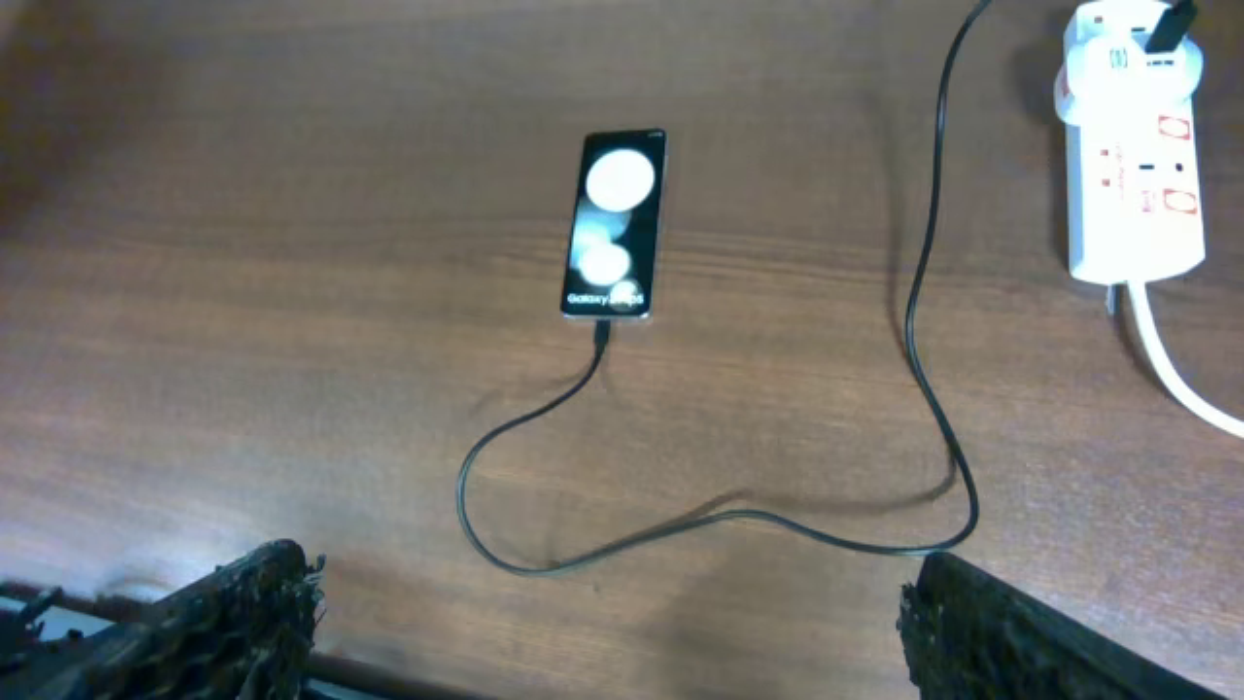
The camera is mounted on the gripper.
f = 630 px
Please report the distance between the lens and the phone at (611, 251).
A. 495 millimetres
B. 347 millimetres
A
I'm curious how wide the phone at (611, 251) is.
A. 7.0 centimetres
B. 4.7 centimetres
A
